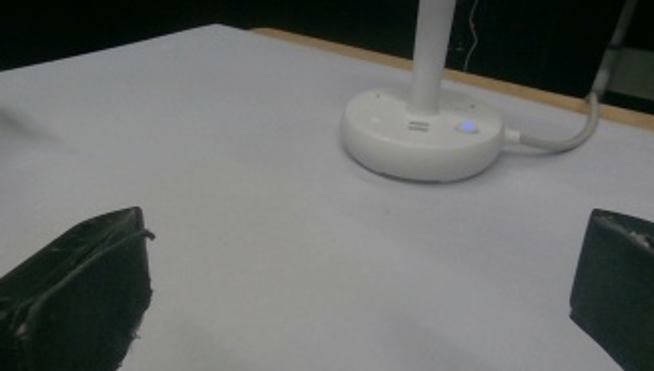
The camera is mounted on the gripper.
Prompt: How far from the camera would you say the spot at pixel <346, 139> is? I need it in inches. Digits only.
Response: 12.6

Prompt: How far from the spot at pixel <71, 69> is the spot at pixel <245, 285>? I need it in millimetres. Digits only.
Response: 415

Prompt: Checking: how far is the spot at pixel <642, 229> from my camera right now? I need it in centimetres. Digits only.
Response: 7.7

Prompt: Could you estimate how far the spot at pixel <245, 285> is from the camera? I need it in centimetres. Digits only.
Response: 21.3

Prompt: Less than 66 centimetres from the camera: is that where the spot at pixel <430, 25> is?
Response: Yes.

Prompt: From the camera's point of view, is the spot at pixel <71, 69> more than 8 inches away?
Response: Yes.

